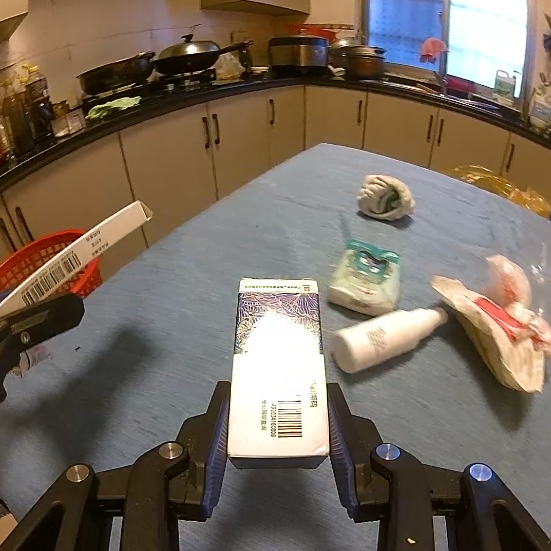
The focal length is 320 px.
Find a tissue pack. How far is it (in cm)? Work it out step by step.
Location: (363, 278)
Opposite edges: (335, 269), (399, 290)
Size in pixels = √((399 − 335)² + (290 − 269)²) = 67 px
Real size ≈ 5.6 cm
Distance = focal length × real size / size in pixels = 320 × 5.6 / 67 = 26.7 cm
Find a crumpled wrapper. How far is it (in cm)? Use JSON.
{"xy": [507, 324], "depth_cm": 18.7}
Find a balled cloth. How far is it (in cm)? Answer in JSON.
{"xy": [384, 198], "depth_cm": 33.2}
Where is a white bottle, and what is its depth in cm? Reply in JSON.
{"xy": [384, 340], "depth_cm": 19.8}
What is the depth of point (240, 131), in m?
1.183
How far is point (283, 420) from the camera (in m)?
0.102
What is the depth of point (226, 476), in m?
0.160
